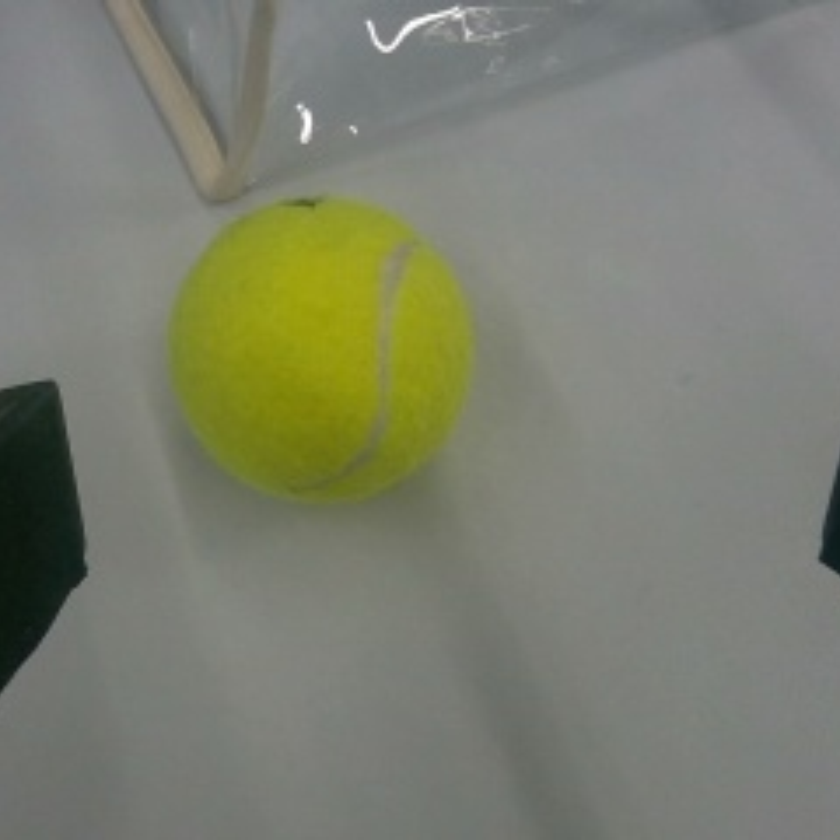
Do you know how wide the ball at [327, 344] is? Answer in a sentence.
It's about 6.3 cm across.
